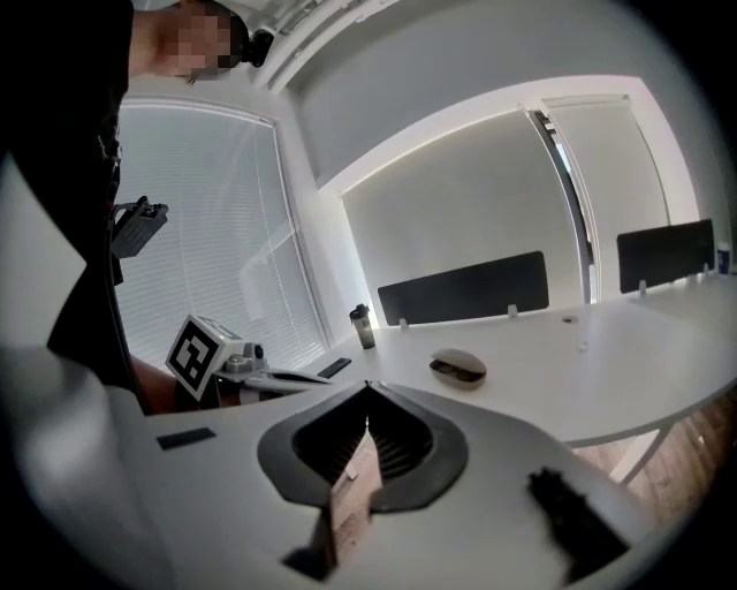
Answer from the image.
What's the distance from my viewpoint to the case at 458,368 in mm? 410 mm
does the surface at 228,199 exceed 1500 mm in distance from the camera no
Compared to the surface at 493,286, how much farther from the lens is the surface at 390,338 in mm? 224 mm
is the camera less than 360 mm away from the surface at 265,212 no
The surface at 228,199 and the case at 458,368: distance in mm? 1176 mm
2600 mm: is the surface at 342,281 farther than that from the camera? no
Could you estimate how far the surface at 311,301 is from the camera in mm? 958 mm
